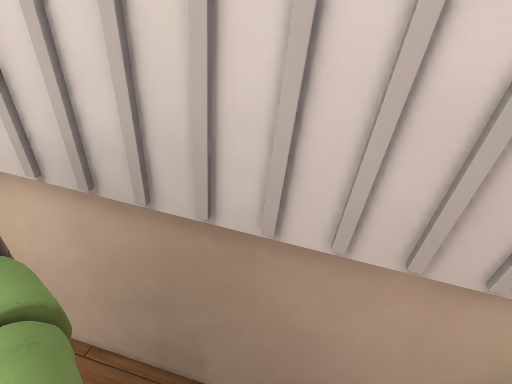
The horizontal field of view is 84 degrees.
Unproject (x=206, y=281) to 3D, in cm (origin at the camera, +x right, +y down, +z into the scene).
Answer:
(-13.5, 24.4, 77.5)

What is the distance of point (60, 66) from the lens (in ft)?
1.393

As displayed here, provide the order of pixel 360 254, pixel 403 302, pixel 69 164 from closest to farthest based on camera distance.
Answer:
pixel 360 254, pixel 69 164, pixel 403 302

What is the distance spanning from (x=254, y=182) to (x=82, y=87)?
0.302 m

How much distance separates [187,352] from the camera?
1036 mm

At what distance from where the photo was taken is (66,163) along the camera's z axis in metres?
0.534

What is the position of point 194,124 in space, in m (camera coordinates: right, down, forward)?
(-0.088, -0.096, 0.405)

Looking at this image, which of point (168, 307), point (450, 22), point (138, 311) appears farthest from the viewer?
point (138, 311)

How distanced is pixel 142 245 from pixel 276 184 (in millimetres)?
498

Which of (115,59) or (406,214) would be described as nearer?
(115,59)

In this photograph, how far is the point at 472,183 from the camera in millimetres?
352

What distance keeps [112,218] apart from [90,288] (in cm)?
39.4

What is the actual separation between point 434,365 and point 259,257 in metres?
0.534

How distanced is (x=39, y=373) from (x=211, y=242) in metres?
0.540

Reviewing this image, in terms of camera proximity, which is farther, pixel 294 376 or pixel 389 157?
pixel 294 376

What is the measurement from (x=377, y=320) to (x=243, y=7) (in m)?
0.705

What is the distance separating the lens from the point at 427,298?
610 mm

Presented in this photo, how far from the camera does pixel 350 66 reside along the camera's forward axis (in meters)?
0.330

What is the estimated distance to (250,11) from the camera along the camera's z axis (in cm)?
32.5

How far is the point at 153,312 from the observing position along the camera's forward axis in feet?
3.083

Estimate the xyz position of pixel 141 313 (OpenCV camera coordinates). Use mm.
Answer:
(-388, 412, 964)

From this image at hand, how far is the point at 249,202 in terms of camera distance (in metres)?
0.475

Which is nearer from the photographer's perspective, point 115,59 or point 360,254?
point 115,59
